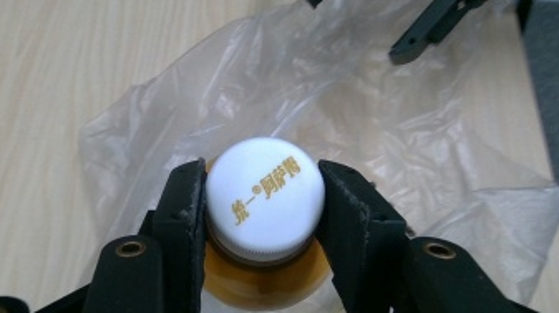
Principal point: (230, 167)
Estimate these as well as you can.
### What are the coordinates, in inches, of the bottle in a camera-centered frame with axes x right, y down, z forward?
[0.4, 1.0, 3.8]

